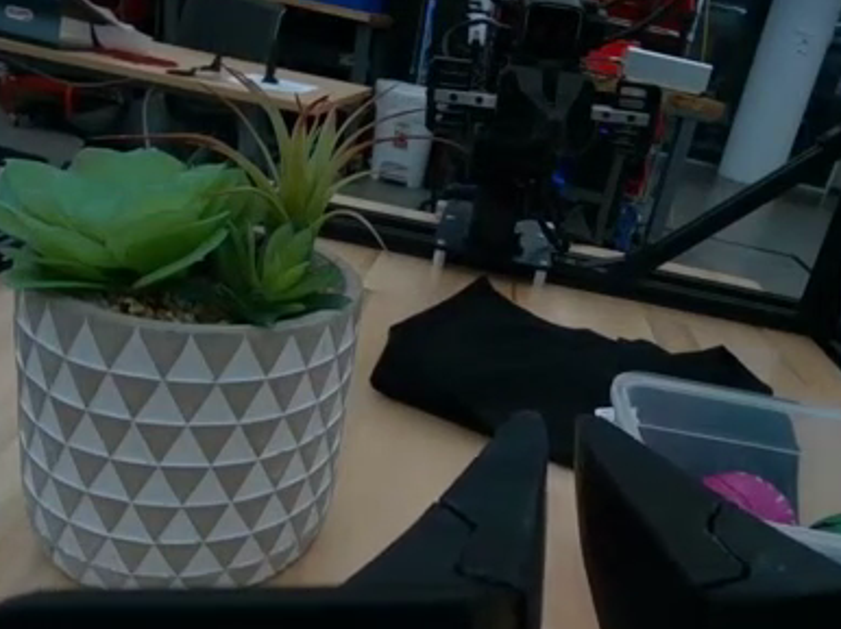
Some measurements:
The plant pot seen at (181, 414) is located 19 centimetres from the end effector's fingertips.
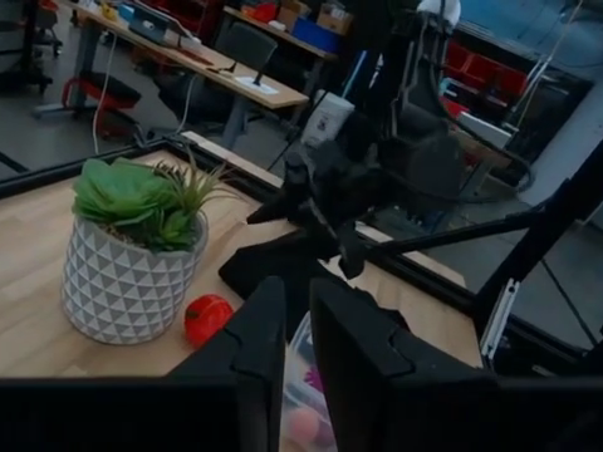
The plant pot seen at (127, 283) is located 30 centimetres from the end effector's fingertips.
